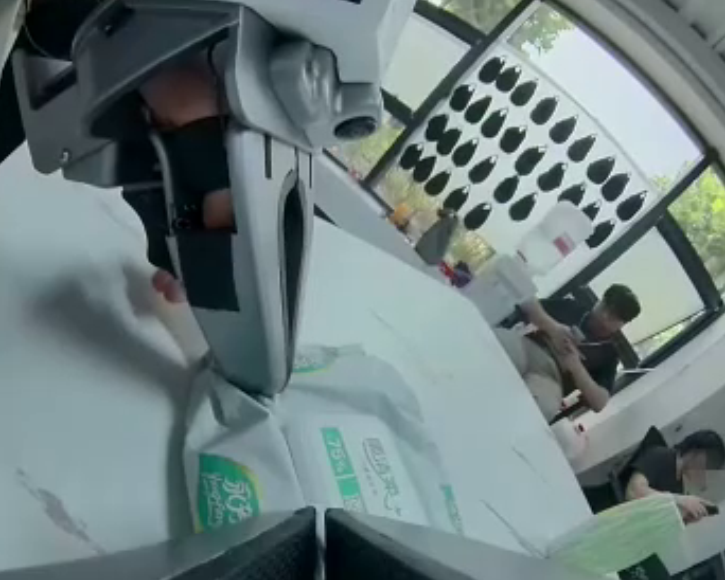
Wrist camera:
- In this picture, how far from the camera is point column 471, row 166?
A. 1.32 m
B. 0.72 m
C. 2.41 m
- C
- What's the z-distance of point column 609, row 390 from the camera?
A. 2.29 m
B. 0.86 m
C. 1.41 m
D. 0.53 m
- C
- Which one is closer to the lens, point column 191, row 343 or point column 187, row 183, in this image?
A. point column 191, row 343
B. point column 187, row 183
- B
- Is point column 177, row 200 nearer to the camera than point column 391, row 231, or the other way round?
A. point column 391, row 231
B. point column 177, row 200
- B
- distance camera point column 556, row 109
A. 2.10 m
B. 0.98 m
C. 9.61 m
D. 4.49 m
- A
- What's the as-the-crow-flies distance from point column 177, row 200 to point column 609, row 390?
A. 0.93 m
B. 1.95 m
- B
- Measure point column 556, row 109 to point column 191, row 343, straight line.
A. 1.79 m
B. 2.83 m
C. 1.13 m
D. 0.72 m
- B
